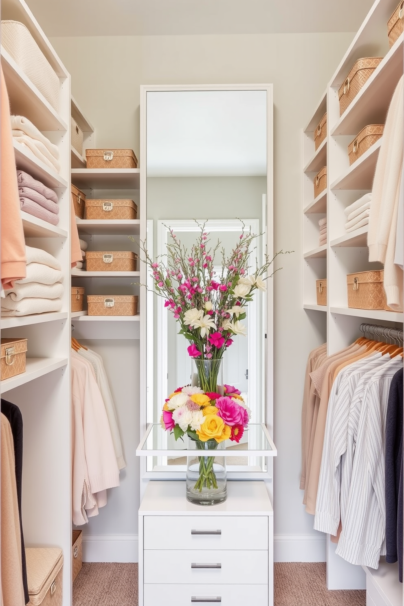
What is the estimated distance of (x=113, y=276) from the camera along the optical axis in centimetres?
231

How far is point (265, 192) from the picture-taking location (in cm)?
227

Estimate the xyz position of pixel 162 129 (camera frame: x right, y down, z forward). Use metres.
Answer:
(-0.21, -0.90, 2.26)

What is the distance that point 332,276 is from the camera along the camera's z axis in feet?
6.67

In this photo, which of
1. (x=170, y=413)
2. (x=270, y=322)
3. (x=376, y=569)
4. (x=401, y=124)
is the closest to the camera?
(x=401, y=124)

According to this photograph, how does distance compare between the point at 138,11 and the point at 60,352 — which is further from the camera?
the point at 138,11

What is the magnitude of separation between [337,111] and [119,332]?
160 cm

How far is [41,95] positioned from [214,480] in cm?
170

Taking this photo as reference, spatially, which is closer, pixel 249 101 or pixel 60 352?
pixel 60 352

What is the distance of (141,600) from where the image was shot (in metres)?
1.76

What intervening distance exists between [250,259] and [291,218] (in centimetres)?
45

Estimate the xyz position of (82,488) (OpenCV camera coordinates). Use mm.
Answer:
(-563, 878, 2049)

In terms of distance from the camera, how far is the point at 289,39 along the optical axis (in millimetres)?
2463

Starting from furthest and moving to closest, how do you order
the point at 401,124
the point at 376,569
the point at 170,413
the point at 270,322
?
the point at 270,322
the point at 170,413
the point at 376,569
the point at 401,124

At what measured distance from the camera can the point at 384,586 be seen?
1448mm

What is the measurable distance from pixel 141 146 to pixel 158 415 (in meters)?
1.40

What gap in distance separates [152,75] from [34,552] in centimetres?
247

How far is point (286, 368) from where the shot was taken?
8.19ft

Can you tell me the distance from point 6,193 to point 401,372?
132 centimetres

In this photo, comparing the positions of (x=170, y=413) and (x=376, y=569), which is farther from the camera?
(x=170, y=413)

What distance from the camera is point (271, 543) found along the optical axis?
5.81ft

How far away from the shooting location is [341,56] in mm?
2467

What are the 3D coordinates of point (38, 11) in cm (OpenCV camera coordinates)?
(-85, -152, 227)
